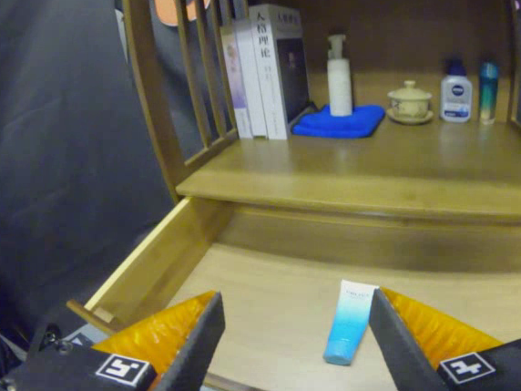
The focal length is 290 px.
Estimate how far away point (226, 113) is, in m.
0.508
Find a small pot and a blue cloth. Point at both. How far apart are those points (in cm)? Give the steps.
Small pot: at (407, 99), depth ≈ 46.9 cm
Blue cloth: at (318, 124), depth ≈ 49.9 cm
Difference in the image plane ≈ 16.3 cm
Depth difference = 49.9 - 46.9 = 3.0 cm
Distance = sqrt(difference in the image plane^2 + depth difference^2) = sqrt(16.3^2 + 3.0^2) = 16.6 cm
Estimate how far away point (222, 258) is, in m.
0.400
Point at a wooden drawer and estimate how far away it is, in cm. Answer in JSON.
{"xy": [508, 277], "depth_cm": 28.6}
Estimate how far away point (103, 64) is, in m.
0.899
